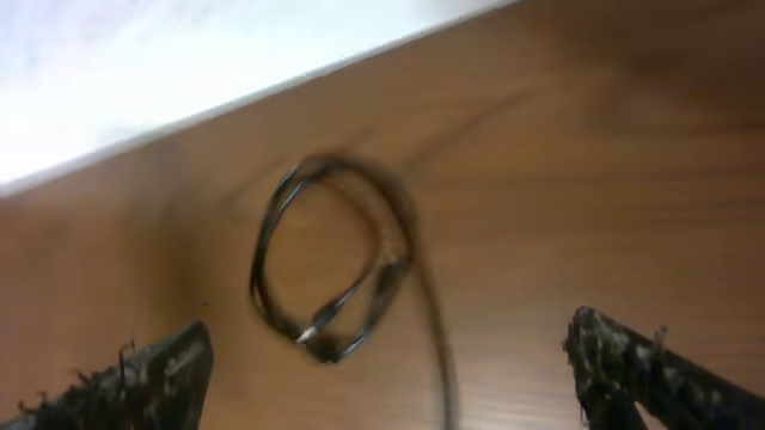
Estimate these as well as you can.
<question>To separate the pale wall strip near x=179, y=72 from the gripper, is it good advice to move the pale wall strip near x=179, y=72 toward the camera image's right?</question>
<answer>No.</answer>
<question>Does a band rising from the image's bottom edge touch the coil near x=335, y=257 before it touches the pale wall strip near x=179, y=72?</question>
<answer>Yes.</answer>
<question>Which side, left or right, should the arm veer to deliberately nudge the pale wall strip near x=179, y=72?</question>
<answer>Left.</answer>
